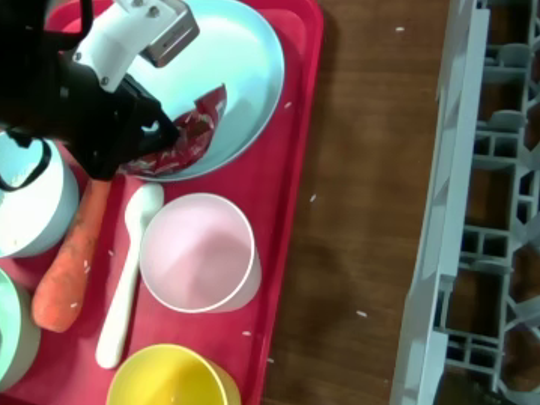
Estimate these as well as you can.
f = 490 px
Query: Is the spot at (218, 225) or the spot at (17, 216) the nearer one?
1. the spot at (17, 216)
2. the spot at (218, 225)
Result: 2
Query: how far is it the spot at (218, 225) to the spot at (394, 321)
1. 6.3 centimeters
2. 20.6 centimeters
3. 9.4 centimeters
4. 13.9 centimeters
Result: 4
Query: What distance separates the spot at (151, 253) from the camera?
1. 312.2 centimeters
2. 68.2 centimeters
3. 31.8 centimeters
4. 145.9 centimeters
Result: 3
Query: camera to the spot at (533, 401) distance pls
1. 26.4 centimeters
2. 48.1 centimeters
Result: 1
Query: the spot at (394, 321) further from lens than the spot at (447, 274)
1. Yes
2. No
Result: 1
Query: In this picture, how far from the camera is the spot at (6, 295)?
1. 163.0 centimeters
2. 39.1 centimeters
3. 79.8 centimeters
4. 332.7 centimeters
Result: 2
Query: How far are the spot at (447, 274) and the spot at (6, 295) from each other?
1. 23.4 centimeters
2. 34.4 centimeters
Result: 2
